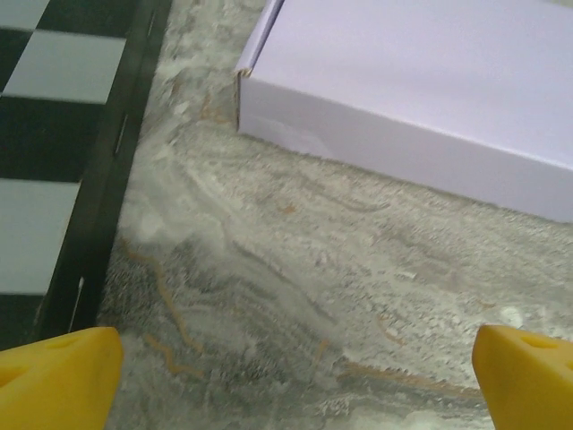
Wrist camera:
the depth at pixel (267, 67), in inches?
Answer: 6.5 in
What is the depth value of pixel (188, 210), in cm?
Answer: 17.1 cm
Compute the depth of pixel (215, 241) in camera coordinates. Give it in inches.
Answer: 6.5 in
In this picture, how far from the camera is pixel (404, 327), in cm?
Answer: 15.8 cm
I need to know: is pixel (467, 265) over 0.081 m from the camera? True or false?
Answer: true
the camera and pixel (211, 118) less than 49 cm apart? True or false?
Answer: true
